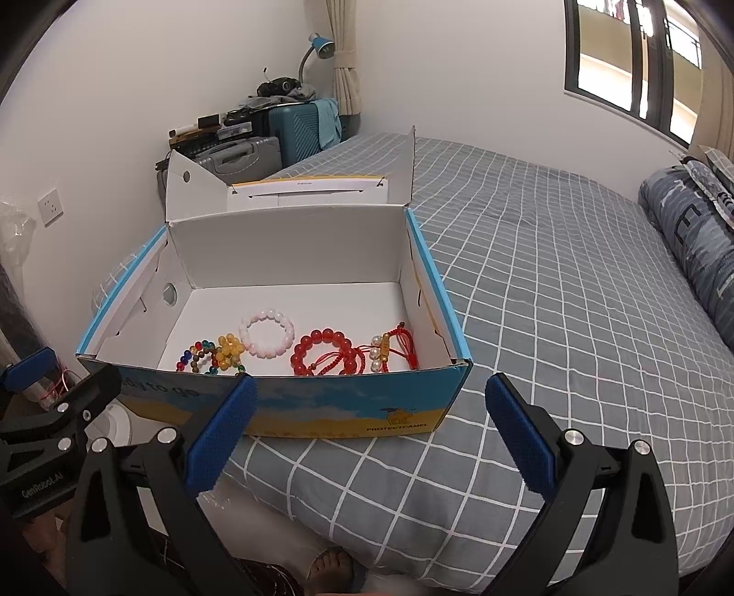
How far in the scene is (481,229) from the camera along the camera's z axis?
592 mm

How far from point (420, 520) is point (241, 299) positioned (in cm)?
35.0

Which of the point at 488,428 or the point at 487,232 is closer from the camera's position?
the point at 488,428

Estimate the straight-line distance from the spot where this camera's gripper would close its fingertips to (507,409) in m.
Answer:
0.062

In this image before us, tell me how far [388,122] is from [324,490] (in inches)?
56.56

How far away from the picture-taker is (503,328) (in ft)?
1.112

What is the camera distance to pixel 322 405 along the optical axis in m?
0.187

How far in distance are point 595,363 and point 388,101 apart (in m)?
1.352

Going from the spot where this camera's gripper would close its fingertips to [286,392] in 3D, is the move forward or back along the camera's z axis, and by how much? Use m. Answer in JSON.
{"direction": "forward", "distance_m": 0.042}

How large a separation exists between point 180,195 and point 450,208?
0.602m

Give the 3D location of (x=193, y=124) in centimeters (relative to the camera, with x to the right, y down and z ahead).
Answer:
(-68.6, -66.2, 75.7)

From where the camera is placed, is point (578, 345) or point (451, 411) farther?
point (578, 345)

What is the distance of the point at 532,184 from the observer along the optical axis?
2.851 ft

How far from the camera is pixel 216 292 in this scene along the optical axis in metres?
0.380

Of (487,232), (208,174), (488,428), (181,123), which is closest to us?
(488,428)

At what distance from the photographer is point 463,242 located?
1.726ft

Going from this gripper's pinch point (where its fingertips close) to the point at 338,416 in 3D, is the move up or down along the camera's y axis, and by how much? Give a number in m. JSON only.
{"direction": "down", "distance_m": 0.053}

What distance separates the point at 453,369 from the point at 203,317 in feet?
1.096

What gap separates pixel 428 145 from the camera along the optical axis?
3.557 feet

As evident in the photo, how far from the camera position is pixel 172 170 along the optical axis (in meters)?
0.308

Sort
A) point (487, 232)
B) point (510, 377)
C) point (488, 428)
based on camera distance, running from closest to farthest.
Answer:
point (488, 428), point (510, 377), point (487, 232)

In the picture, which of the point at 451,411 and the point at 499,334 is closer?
the point at 451,411

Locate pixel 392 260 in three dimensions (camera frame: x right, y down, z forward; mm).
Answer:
(24, -52, 382)

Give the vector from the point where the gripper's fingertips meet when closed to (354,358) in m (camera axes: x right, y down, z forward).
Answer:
(-0.023, 0.027, 0.169)

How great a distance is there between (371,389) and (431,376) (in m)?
0.039

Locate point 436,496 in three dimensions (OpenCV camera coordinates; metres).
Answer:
(0.051, 0.164, 0.188)

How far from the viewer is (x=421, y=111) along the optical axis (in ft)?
3.583
